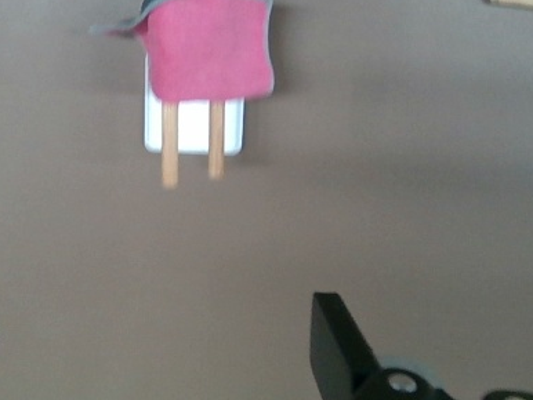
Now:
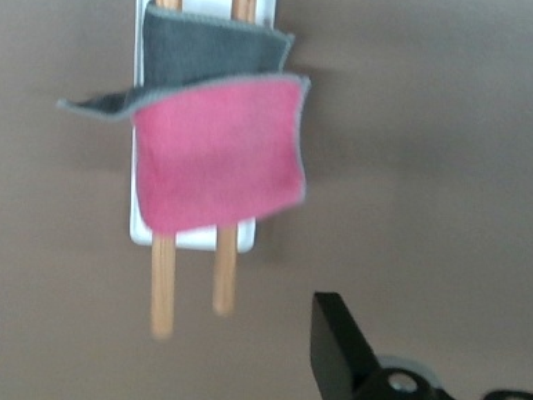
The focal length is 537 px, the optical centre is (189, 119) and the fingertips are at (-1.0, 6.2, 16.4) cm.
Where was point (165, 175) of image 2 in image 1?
[169, 57]
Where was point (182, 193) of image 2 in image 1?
[182, 72]
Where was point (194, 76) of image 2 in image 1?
out of view
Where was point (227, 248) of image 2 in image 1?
[217, 122]
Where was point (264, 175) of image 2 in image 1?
[242, 65]
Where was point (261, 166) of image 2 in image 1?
[240, 58]
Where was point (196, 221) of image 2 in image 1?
[193, 94]
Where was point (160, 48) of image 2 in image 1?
out of view
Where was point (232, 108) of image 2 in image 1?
[216, 12]
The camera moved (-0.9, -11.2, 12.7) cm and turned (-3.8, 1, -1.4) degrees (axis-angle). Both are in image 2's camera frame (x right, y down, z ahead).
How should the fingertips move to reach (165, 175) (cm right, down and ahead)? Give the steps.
Same point in image 1: (169, 57)
Lens distortion: small
With the camera's turn undone = (169, 57) rotated by (3.8, -1, 1.4) degrees = (161, 20)
Parallax in y = 20 - 175 = -155 px
Pixels from centre = 20 - 119 = -99 px
Depth = (focal length · move down - pixels from centre · move ahead) / parallax = (537 · (-11.2) - (-99) · 12.7) / (-155) = (-6014.4 - (-1257.3)) / (-155) = -4757.1 / (-155) = 30.7 cm
Right of the camera = (x - centre x) · depth / focal length = (165 - 189) · 30.7 / 537 = -1.4 cm
Down from the camera = (y - centre y) · depth / focal length = (175 - 119) · 30.7 / 537 = 3.2 cm
Offset = (right, down, depth) - fingertips = (-1.4, 3.2, 30.7) - (-1.0, 6.2, 16.4) = (-0.4, -3.0, 14.3) cm
Between the fingers? no
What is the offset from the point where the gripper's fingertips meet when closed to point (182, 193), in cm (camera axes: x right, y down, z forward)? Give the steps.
Same point in image 1: (182, 72)
Lens distortion: small
With the camera's turn undone = (182, 72) rotated by (3.8, -1, 1.4) degrees = (174, 36)
Parallax in y = 36 - 193 = -157 px
Pixels from centre = 36 - 119 = -83 px
Depth = (focal length · move down - pixels from centre · move ahead) / parallax = (537 · (-11.2) - (-83) · 12.7) / (-157) = (-6014.4 - (-1054.1)) / (-157) = -4960.3 / (-157) = 31.6 cm
Right of the camera = (x - centre x) · depth / focal length = (182 - 189) · 31.6 / 537 = -0.4 cm
Down from the camera = (y - centre y) · depth / focal length = (193 - 119) · 31.6 / 537 = 4.4 cm
Offset = (right, down, depth) - fingertips = (-0.4, 4.4, 31.6) - (-1.0, 6.2, 16.4) = (0.6, -1.8, 15.2) cm
Between the fingers? no
